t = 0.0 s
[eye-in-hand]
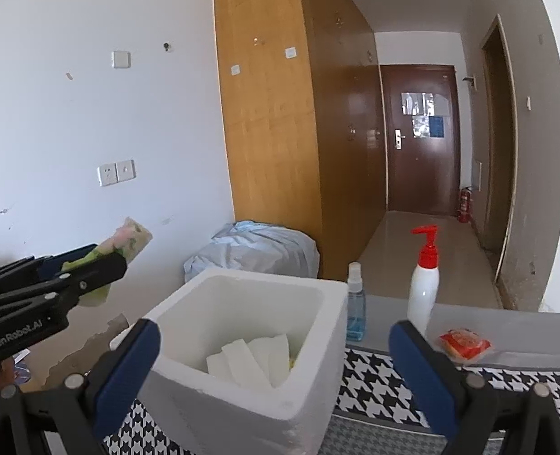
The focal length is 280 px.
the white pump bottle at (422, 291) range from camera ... 31 cm.
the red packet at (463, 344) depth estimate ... 32 cm.
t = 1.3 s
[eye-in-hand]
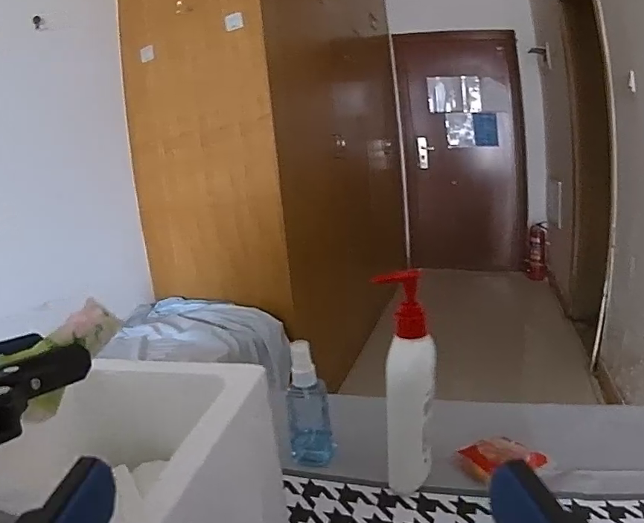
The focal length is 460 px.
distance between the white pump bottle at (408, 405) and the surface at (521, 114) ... 362 cm.
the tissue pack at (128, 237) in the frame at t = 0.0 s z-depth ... 17 cm.
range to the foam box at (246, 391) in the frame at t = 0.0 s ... 16 cm.
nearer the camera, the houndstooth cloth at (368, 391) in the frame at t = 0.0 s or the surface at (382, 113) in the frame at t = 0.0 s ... The houndstooth cloth at (368, 391) in the frame at t = 0.0 s.
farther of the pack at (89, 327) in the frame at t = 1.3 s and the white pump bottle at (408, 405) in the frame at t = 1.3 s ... The white pump bottle.
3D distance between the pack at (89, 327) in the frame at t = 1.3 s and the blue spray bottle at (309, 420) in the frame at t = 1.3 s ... 27 cm.
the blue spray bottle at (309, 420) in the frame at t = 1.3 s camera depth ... 42 cm.
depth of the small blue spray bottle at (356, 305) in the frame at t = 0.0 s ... 40 cm.
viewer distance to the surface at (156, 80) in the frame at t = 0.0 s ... 112 cm.
